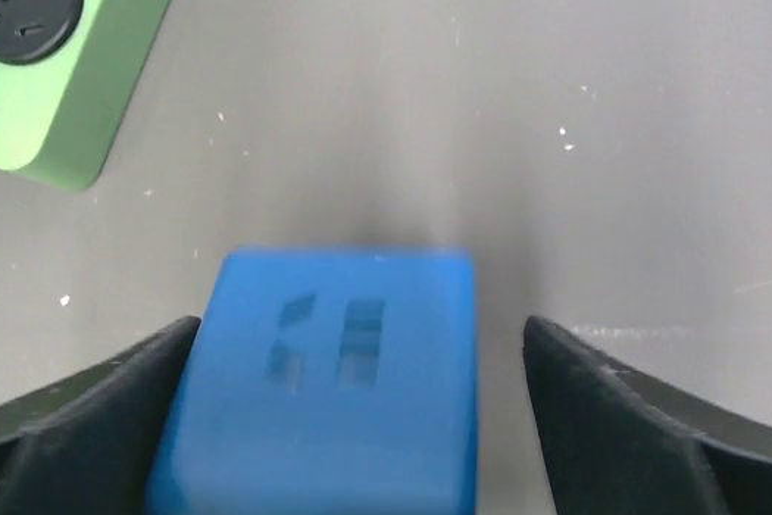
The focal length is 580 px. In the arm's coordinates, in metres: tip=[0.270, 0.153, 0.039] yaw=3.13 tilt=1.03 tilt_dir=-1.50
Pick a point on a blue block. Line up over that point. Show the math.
Blue block: at (315, 467)
Going straight down, the gripper lands at: (364, 330)
Error right in the image ≈ -0.001 m
Error up in the image ≈ -0.025 m
Image right, in the arm's axes = (cos(yaw), sin(yaw)) = (cos(3.13), sin(3.13)) = (-1.000, 0.012)
Image up, in the arm's axes = (-sin(yaw), cos(yaw)) = (-0.012, -1.000)
Move = error right · image right + error up · image up = -0.001 · (-1.000, 0.012) + (-0.025) · (-0.012, -1.000) = (0.001, 0.025) m
Target = tip + move = (0.270, 0.153) + (0.001, 0.025) = (0.271, 0.178) m
Distance to move = √(0.001² + 0.025²) = 0.025 m
Lined up before the move (within 0.02 m)? 0.025 ≥ 0.02, so no
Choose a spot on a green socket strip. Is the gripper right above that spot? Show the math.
Green socket strip: at (28, 89)
Going straight down, the gripper lands at: (364, 330)
Error right in the image ≈ -0.100 m
Error up in the image ≈ 0.070 m
Image right, in the arm's axes = (cos(yaw), sin(yaw)) = (cos(3.13), sin(3.13)) = (-1.000, 0.012)
Image up, in the arm's axes = (-sin(yaw), cos(yaw)) = (-0.012, -1.000)
Move = error right · image right + error up · image up = -0.100 · (-1.000, 0.012) + 0.070 · (-0.012, -1.000) = (0.099, -0.071) m
Target = tip + move = (0.270, 0.153) + (0.099, -0.071) = (0.369, 0.082) m
Distance to move = √(0.099² + (-0.071)²) = 0.122 m
Lined up (within 0.02 m)? 0.122 ≥ 0.02, so no
